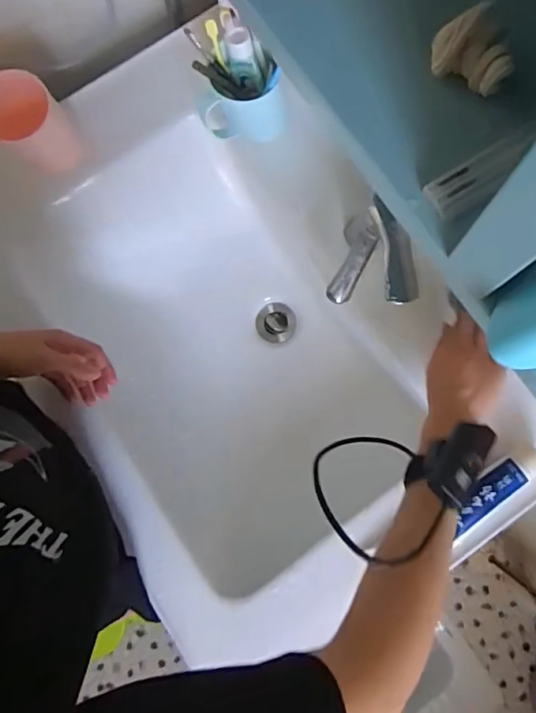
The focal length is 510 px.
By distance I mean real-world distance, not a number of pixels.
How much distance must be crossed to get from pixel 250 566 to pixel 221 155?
491 millimetres

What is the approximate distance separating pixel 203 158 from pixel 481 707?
1.433 meters

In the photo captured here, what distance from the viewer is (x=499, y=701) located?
1.266 meters

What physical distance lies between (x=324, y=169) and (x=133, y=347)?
35.8 cm

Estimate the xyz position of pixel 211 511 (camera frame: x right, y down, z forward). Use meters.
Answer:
(-0.064, 0.182, 0.639)

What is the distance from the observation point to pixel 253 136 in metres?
0.612

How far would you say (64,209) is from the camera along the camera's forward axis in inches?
25.94

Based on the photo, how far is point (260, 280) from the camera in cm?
73.4

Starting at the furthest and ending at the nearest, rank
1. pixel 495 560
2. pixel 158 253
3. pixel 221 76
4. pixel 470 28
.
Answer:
pixel 495 560
pixel 158 253
pixel 221 76
pixel 470 28

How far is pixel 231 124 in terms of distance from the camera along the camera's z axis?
1.972ft

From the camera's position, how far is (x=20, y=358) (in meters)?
0.508

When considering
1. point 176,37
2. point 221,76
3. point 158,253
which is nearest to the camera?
point 221,76

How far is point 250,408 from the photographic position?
2.333 feet

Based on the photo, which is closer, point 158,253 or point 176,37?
point 176,37

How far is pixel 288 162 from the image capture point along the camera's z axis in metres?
0.630

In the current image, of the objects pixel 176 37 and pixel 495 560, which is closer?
pixel 176 37

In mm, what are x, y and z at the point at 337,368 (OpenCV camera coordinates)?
(100, 13, 706)

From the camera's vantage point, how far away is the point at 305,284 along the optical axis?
72.4 centimetres

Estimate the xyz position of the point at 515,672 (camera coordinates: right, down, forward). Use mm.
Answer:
(616, 774, 1262)

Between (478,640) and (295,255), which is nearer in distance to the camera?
(295,255)

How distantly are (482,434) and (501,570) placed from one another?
103.6 cm

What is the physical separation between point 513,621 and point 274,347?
3.478ft

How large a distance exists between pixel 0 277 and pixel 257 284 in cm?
33.0
